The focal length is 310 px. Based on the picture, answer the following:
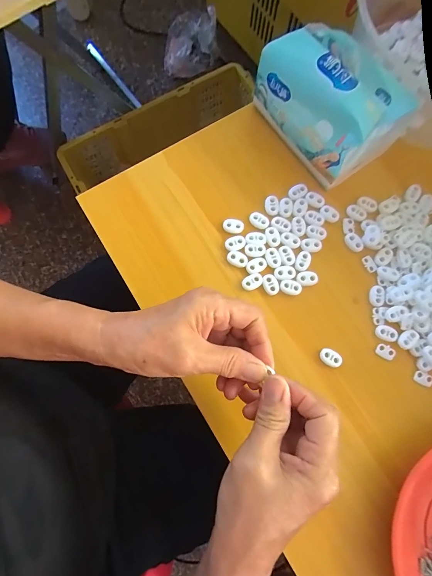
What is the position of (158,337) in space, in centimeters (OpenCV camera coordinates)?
(-4.0, 3.5, 21.7)

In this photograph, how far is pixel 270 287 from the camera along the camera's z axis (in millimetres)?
325

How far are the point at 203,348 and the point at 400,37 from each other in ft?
1.484

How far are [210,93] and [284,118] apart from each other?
0.504m

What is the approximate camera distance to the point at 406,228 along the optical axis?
0.330 metres

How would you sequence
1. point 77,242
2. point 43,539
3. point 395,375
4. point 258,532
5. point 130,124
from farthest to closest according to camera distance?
point 77,242 > point 130,124 > point 395,375 > point 43,539 > point 258,532

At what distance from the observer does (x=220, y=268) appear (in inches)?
13.08

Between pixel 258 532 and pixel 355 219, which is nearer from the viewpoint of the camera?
pixel 258 532

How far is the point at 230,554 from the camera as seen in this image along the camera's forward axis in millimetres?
192

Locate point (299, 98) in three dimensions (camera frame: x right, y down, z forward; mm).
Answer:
(84, -190, 309)

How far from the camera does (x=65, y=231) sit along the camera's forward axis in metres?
0.919

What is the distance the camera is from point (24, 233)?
3.060 feet

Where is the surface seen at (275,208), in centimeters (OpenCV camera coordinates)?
(6.6, -8.9, 34.2)

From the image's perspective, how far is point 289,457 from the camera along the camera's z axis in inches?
8.24

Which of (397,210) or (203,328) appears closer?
(203,328)

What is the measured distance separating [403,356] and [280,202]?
207mm

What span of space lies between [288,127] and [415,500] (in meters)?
0.386

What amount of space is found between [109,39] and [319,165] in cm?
115.3

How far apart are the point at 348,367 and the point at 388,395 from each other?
0.161ft

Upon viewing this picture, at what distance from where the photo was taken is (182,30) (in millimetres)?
940

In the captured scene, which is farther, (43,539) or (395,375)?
(395,375)

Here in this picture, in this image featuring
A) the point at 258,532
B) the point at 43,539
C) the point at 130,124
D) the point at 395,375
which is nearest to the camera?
the point at 258,532

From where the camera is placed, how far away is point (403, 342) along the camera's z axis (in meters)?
0.312
